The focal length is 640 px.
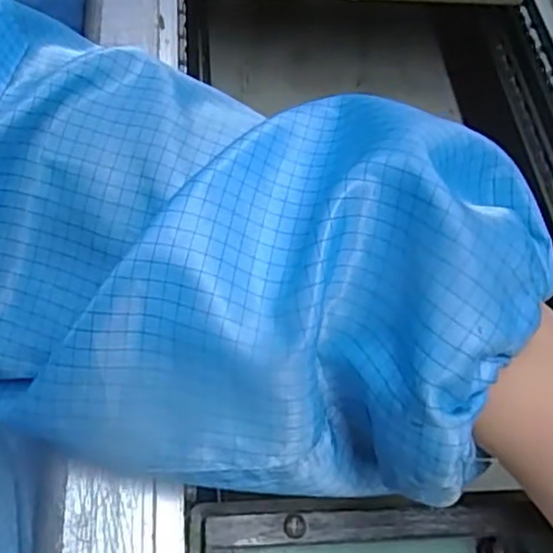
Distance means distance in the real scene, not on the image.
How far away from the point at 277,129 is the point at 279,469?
0.108m

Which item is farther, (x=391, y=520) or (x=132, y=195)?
(x=391, y=520)

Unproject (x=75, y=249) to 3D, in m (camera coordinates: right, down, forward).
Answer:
(-0.067, -0.010, 0.211)

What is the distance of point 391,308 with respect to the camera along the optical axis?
19.0 cm

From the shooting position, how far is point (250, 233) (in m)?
0.200

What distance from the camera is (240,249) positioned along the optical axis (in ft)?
0.644

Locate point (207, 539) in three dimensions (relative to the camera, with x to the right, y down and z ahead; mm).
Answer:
(-23, 85, 226)

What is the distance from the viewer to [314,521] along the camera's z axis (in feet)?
0.767

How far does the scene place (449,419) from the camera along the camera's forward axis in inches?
6.75

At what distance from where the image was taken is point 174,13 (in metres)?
0.337

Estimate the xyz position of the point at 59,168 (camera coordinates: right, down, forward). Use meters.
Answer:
(-0.072, -0.036, 0.207)

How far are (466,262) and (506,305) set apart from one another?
0.63 inches

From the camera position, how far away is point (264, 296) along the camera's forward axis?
0.194 metres

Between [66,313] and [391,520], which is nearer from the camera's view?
[66,313]

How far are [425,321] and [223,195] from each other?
0.232 feet

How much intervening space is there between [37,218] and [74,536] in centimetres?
10.4

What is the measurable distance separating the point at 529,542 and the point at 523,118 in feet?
0.802

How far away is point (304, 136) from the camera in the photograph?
0.217 m

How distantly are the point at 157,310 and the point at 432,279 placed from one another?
79 millimetres

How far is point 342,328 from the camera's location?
0.662 feet
